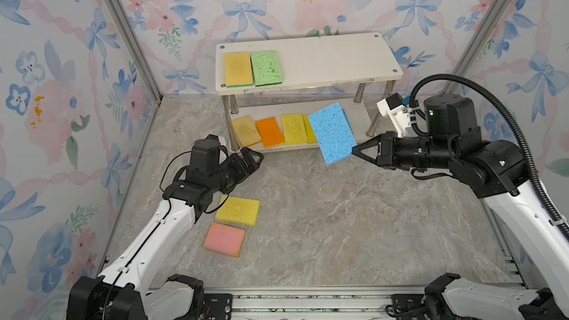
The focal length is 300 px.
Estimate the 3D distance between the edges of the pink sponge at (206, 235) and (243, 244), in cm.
11.1
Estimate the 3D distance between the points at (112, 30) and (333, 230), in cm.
93.7
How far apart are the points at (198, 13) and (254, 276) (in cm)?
82.3
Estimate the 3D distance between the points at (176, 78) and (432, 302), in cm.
109.6
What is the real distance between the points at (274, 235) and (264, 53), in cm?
52.1
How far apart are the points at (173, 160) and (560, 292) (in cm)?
71.2
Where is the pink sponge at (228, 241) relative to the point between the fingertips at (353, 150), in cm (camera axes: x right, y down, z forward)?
-30.6, 27.5, 21.7
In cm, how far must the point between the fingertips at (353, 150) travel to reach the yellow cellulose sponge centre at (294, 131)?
39.9
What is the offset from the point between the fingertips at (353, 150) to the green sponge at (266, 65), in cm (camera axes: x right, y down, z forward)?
-19.5, -21.3, 15.8
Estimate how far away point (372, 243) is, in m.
0.87
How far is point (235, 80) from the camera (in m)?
0.77
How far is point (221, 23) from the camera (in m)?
1.02
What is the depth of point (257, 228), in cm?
89.1
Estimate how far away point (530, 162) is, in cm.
41.1
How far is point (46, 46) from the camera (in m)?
0.67
